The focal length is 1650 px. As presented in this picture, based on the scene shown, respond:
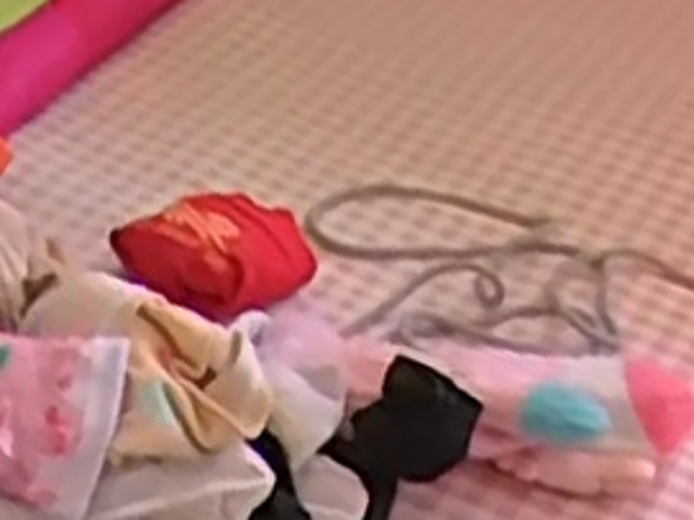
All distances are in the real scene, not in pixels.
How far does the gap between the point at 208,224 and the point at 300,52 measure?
259 millimetres

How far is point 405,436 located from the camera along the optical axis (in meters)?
0.68

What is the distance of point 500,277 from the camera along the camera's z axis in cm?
85.6

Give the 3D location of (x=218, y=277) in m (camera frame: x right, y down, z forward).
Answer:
(-0.060, 0.008, 0.779)

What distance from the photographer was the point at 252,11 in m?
1.03

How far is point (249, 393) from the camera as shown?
2.088 ft

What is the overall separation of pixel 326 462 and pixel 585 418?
10.9 cm

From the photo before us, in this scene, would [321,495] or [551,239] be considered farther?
[551,239]

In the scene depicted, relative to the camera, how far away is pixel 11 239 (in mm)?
677

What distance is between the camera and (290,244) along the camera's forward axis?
0.81 meters

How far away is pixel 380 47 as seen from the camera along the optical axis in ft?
3.43

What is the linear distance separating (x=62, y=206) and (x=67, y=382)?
10.80 inches

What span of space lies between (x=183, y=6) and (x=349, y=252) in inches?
8.88

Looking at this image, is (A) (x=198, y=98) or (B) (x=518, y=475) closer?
(B) (x=518, y=475)

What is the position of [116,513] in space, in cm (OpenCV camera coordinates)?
(-8.5, 9.4, 60.8)

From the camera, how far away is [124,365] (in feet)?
2.02

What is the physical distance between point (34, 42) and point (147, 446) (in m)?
0.38

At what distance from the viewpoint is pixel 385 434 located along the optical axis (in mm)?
680

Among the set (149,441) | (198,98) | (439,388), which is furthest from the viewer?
(198,98)

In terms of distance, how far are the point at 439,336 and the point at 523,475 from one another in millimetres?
113

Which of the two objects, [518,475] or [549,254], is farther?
[549,254]

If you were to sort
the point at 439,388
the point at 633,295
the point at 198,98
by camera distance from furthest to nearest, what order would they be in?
the point at 198,98, the point at 633,295, the point at 439,388

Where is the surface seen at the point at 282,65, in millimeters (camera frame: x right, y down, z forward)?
(-39, -118, 1004)
